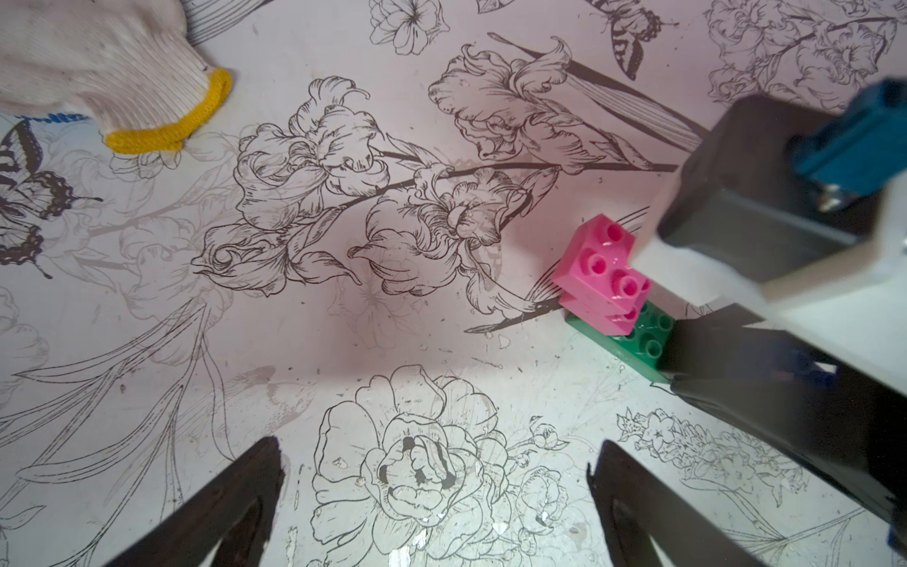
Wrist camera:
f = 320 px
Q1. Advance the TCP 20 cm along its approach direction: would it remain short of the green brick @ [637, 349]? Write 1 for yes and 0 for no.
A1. 0

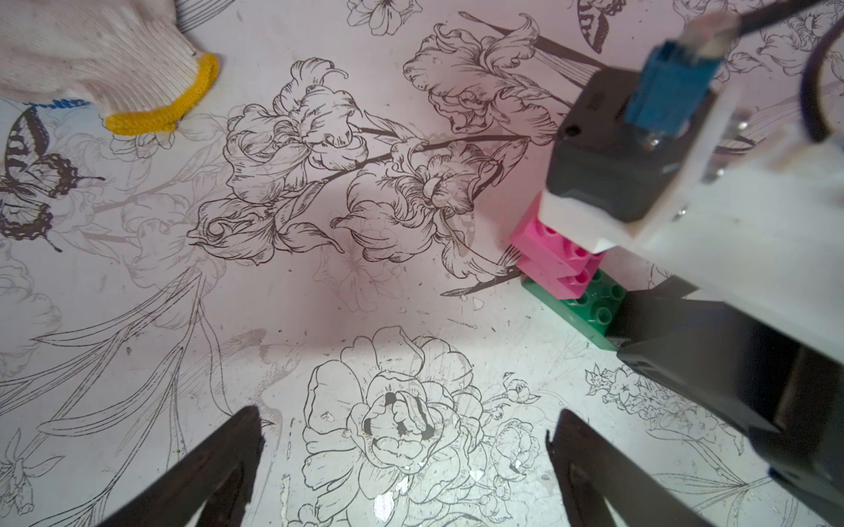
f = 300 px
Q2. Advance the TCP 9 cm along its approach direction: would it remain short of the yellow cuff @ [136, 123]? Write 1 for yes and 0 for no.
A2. 1

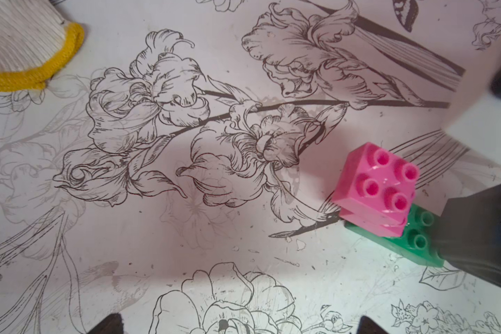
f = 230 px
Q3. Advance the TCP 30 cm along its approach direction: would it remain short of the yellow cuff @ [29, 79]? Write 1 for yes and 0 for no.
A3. 0

